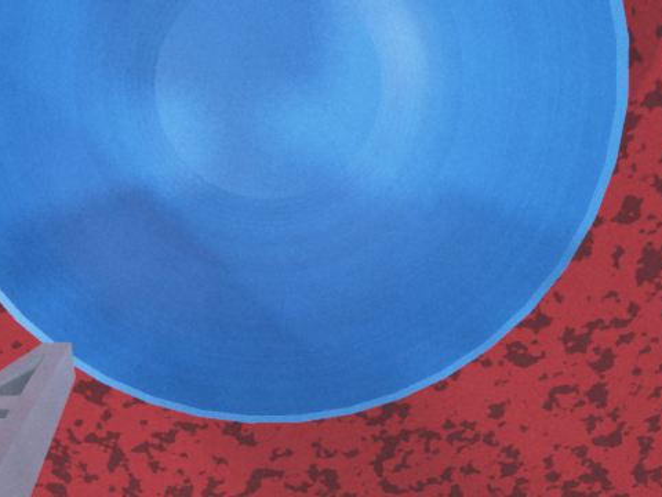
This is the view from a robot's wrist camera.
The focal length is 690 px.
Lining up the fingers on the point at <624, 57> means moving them 0.078 meters right and 0.023 meters up.
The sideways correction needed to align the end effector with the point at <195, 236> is 0.043 meters left.
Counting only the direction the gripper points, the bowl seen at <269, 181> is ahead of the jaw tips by 0.169 meters.
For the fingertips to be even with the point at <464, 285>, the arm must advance 0.129 meters.
